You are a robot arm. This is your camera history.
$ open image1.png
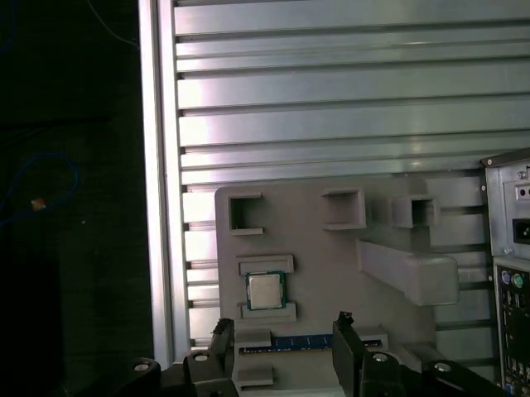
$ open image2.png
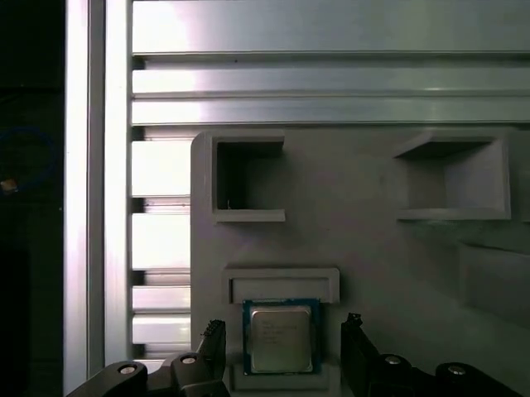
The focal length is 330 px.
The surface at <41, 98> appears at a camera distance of 105.1 cm.
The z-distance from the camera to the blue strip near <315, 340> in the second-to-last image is 32.2 cm.
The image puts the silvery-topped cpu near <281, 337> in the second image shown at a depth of 15.7 cm.
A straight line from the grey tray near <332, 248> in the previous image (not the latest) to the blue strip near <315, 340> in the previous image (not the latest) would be 9.2 cm long.
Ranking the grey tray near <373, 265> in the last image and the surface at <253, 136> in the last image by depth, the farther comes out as the grey tray near <373, 265> in the last image.
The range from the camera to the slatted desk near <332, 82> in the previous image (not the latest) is 34.9 cm.
